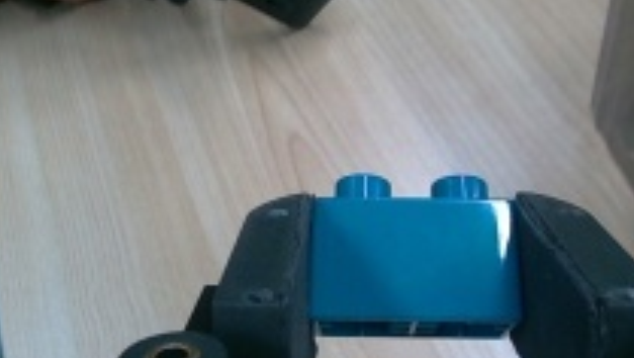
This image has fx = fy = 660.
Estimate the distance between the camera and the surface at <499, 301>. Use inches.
Somewhere near 3.4 in.
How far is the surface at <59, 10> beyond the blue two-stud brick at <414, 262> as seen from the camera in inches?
The surface at <59, 10> sits 9.5 in further back.
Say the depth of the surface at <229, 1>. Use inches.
It's 12.6 in away.
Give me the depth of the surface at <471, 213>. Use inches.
Roughly 3.6 in from the viewpoint.
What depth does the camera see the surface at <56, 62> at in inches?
About 12.3 in.
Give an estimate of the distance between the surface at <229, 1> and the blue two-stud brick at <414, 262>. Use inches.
Straight line: 10.0 in.
